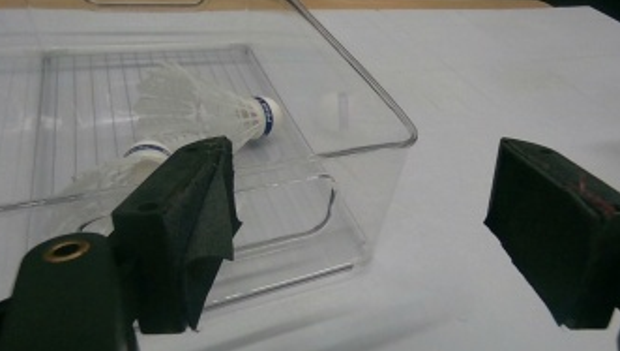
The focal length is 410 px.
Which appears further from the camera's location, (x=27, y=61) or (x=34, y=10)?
(x=34, y=10)

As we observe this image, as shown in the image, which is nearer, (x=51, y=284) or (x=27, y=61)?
(x=51, y=284)

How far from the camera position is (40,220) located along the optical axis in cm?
11.9

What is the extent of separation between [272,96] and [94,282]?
0.861 ft

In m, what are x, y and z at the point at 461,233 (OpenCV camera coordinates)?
(0.088, 0.034, 0.228)

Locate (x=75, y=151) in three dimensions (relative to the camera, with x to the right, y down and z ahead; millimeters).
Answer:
(-134, -14, 246)

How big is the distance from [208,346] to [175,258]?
10.5cm

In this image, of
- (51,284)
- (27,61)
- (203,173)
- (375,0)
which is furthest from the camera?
(375,0)

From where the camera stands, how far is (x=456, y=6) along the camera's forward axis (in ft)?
1.95

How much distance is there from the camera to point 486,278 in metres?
0.21

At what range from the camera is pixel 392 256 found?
21.1cm

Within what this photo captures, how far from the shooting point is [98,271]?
68mm

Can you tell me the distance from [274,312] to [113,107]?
0.19 m

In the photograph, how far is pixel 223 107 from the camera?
0.23 meters

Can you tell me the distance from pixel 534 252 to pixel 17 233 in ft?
0.45

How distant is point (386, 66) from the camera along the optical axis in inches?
15.05

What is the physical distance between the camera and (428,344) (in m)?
0.17

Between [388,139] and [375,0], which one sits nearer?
[388,139]

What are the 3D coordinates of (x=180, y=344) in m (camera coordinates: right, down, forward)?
(-0.052, 0.068, 0.165)

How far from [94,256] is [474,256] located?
196 millimetres

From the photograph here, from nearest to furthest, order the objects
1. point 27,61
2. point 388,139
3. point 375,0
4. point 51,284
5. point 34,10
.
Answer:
point 51,284 < point 388,139 < point 27,61 < point 34,10 < point 375,0

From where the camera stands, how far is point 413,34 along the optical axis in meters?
0.45

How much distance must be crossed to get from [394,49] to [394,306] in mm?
299
